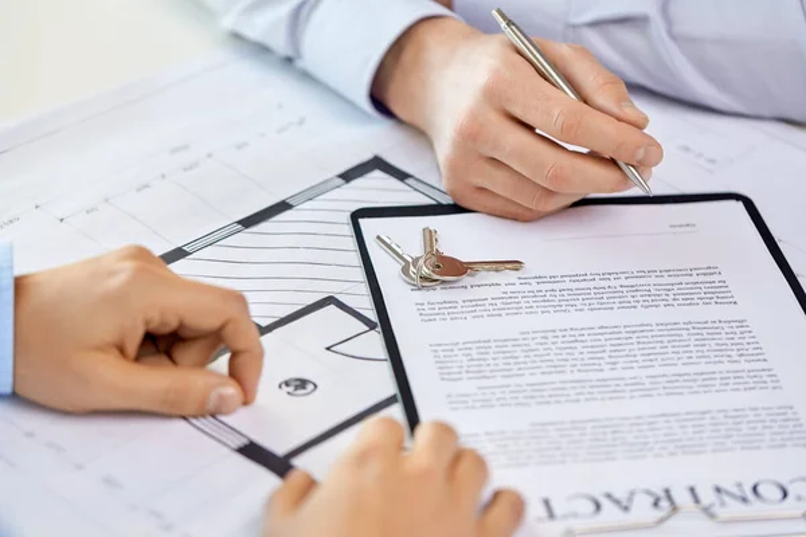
- From the image, estimate how long the bunch of keys really is. No need to be exact. Use a full sentence.
- The length of the bunch of keys is about 7 centimeters.
- For this image, determine the depth of the silver ballpoint pen near (554, 79). No need to be exact. Use a full sentence.
- The camera is separated from the silver ballpoint pen near (554, 79) by 88 centimeters.
- I'm wondering how far the silver ballpoint pen near (554, 79) is from the bunch of keys near (438, 262). No need to be exact. Use a full sentence.
- Measured in 3D, the distance from the bunch of keys near (438, 262) to the silver ballpoint pen near (554, 79) is 13 centimeters.
